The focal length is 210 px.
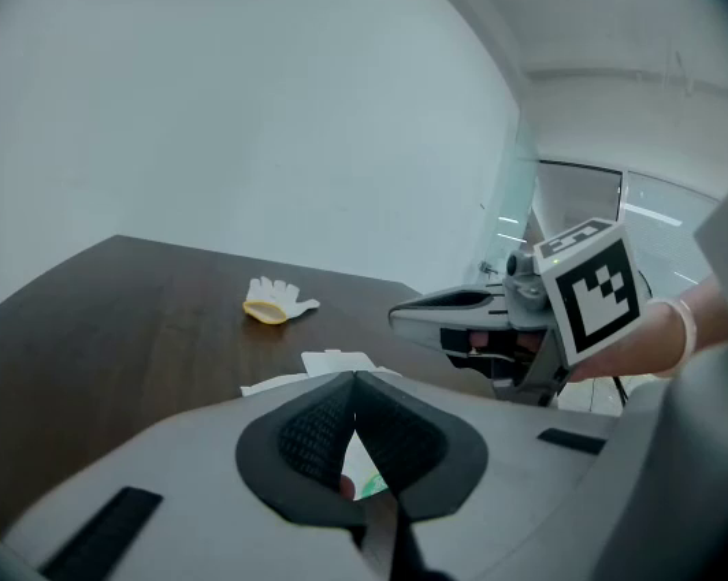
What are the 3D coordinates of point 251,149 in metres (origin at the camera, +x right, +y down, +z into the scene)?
(-0.372, -0.463, 0.538)

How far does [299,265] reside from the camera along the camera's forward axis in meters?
0.784

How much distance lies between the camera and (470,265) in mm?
1644

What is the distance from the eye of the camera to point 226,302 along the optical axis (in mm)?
356

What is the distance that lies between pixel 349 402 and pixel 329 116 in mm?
891

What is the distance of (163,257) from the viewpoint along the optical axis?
40.9 cm

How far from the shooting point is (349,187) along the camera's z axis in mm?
794

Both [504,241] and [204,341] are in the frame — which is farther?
[504,241]

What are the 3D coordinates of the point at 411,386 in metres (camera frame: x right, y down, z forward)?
(0.023, 0.046, 0.094)

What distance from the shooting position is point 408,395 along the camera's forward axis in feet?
0.277

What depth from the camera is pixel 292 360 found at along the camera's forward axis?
287 millimetres

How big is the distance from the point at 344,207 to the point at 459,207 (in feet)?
2.922

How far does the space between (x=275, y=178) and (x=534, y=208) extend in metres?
4.204

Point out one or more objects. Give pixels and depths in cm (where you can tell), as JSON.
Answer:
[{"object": "white work glove", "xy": [277, 301]}, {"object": "pack", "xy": [325, 365], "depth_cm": 30.3}]

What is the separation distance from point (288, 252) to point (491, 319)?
74.7 centimetres

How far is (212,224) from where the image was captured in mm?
569

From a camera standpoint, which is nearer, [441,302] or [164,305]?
[441,302]

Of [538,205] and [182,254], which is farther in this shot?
[538,205]
